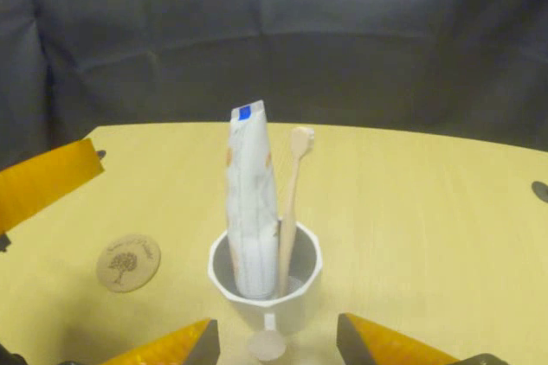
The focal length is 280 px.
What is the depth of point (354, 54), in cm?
42.9
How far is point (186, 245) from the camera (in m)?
0.326
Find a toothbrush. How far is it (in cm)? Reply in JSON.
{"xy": [301, 132], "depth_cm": 15.5}
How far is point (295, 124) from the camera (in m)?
0.561
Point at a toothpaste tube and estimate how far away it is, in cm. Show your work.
Position in the image: (251, 182)
Opposite edges: (227, 200), (276, 200)
Span in pixels = 276 − 227 = 49 px
True span ≈ 3.2 cm
Depth = focal length × true span ÷ span in pixels = 280 × 3.2 ÷ 49 = 18.3 cm
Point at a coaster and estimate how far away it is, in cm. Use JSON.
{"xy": [128, 262], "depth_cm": 30.3}
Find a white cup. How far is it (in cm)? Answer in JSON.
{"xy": [278, 314], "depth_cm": 17.9}
